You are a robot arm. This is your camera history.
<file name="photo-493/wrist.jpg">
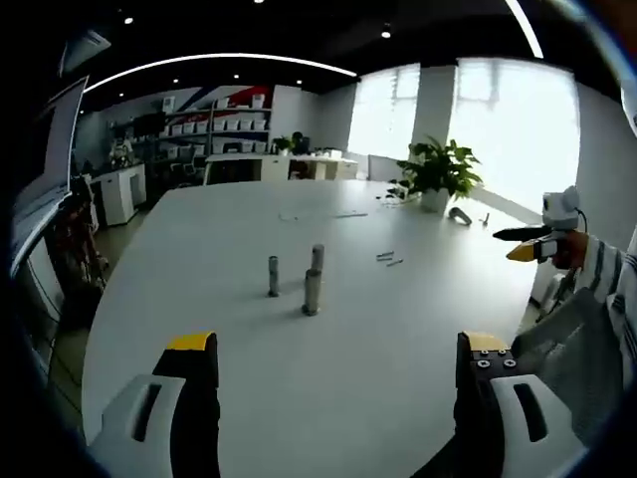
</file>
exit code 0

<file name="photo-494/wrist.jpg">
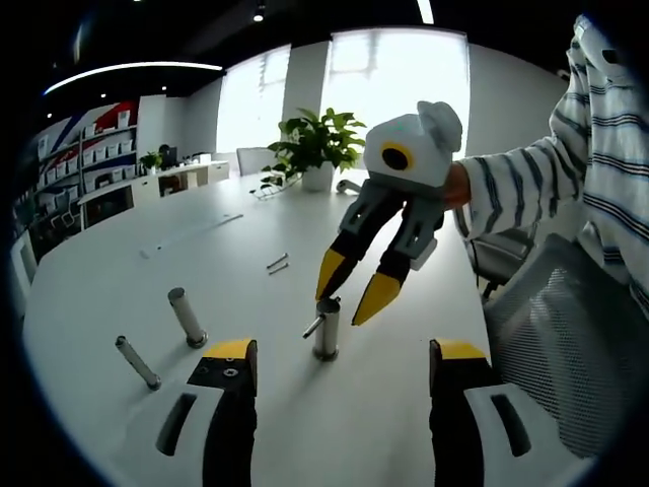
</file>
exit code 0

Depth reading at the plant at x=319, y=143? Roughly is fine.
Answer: 781 millimeters
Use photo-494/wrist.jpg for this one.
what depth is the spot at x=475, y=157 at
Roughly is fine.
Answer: 203 millimeters
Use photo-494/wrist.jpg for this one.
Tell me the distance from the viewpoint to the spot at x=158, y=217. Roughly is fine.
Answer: 490 millimeters
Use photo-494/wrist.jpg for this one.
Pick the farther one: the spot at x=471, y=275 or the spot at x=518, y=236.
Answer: the spot at x=518, y=236
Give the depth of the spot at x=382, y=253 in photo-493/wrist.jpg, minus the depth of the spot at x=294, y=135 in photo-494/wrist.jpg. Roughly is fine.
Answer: -351 millimeters
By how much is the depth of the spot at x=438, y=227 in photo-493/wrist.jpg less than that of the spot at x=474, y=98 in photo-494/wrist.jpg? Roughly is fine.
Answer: 843 millimeters
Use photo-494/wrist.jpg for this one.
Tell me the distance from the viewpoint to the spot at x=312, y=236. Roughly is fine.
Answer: 448 millimeters
